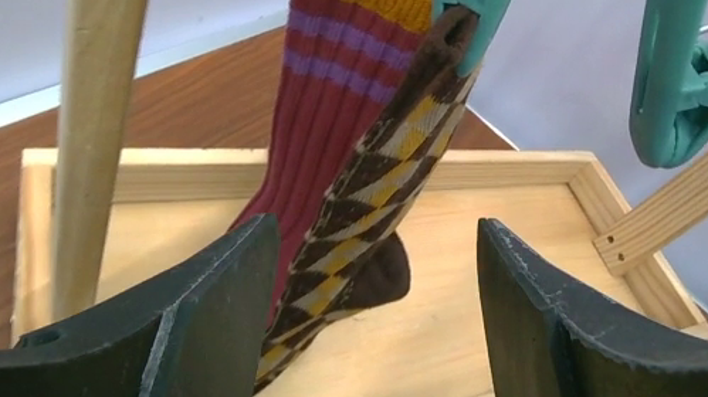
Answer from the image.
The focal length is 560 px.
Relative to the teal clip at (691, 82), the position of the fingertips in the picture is lower.
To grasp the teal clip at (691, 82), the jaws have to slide right.
